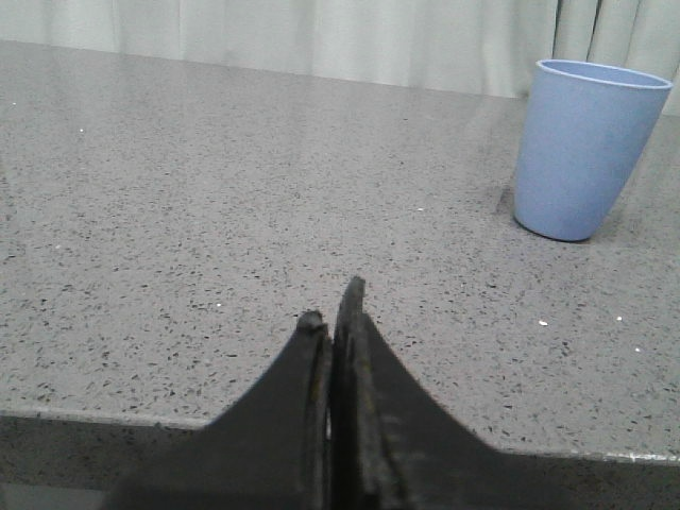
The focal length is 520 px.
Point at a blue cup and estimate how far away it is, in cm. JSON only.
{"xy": [583, 149], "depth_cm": 31.3}
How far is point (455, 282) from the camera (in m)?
0.29
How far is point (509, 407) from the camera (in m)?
0.21
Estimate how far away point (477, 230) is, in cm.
35.6
